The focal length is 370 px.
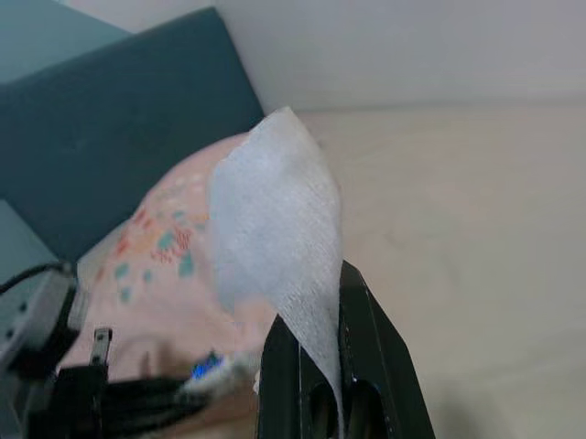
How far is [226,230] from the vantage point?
3.74 inches

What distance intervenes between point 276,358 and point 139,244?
1.484 ft

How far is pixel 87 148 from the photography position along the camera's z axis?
3.168 ft

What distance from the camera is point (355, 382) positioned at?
0.06 meters

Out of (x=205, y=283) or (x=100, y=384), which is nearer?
(x=100, y=384)

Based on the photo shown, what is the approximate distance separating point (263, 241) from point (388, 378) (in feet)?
0.13

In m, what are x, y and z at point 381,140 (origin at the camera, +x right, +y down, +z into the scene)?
(0.204, -0.176, 0.868)

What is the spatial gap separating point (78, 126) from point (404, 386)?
108.2cm

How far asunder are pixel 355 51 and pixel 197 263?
71.3 centimetres

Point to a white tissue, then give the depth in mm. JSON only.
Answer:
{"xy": [275, 230], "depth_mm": 86}

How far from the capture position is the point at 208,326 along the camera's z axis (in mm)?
364

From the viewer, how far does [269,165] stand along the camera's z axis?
0.10 meters

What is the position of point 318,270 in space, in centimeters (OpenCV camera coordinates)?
(0.5, 1.2, 7.8)

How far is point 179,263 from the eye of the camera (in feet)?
1.37

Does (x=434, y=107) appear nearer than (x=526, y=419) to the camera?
No

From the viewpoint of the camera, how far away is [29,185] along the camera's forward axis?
2.960 ft

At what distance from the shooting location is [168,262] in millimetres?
424

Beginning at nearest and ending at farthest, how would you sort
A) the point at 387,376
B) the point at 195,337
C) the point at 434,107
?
1. the point at 387,376
2. the point at 195,337
3. the point at 434,107
